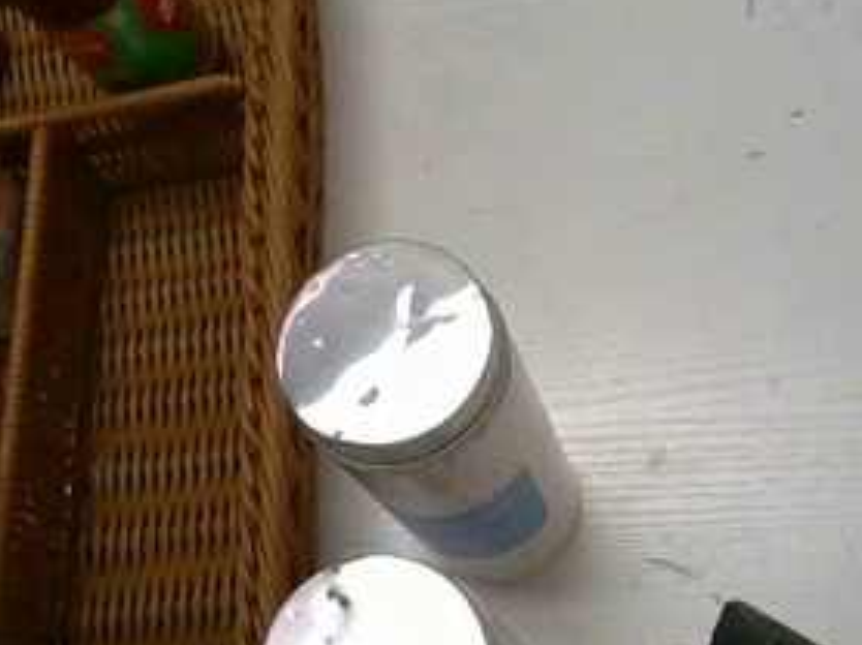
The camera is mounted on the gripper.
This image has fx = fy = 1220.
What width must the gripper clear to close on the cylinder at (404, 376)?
51 mm

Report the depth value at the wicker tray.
480 mm

